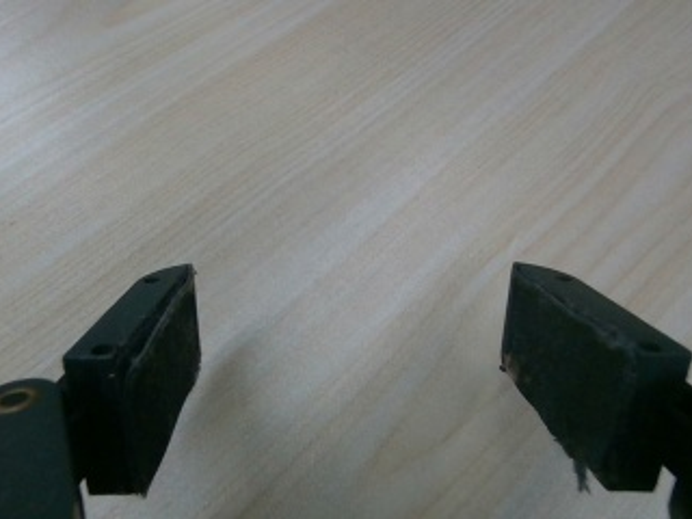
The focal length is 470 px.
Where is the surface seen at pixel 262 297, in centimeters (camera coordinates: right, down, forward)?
(-2.2, 1.0, 12.4)

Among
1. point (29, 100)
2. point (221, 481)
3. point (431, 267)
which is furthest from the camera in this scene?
point (29, 100)

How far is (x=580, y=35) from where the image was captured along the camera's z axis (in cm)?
17.7

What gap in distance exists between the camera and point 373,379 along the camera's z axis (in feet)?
0.377

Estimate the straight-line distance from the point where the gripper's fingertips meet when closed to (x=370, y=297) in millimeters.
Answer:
12

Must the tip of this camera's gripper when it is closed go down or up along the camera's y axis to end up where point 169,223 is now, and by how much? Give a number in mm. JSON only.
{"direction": "up", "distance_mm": 18}

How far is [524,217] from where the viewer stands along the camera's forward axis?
13.9 centimetres

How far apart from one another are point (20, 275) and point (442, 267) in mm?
116

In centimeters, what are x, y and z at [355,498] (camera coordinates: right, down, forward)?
(0.2, 5.2, 10.3)

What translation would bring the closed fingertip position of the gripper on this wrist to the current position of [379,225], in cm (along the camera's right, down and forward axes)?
(0.7, -1.7, 2.1)

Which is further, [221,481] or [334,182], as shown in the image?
[334,182]

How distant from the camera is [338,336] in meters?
0.120

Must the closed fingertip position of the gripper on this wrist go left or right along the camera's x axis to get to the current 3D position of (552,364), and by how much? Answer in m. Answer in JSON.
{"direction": "right", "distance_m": 0.033}

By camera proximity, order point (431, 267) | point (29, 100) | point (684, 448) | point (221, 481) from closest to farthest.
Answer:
point (684, 448) → point (221, 481) → point (431, 267) → point (29, 100)

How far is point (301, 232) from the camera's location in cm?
13.3

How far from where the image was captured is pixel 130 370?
0.063 metres

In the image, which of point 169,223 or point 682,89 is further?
point 682,89

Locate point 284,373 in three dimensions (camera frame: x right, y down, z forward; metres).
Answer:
(-0.015, 0.028, 0.115)

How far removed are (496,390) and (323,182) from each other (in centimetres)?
7.4

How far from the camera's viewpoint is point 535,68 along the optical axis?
168mm

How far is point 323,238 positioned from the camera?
132mm

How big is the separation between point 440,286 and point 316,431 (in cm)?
4.9

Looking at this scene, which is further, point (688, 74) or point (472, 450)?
point (688, 74)

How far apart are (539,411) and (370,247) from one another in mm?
61

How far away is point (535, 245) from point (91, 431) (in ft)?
0.384

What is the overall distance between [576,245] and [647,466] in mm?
76

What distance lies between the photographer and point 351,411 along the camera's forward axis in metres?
0.111
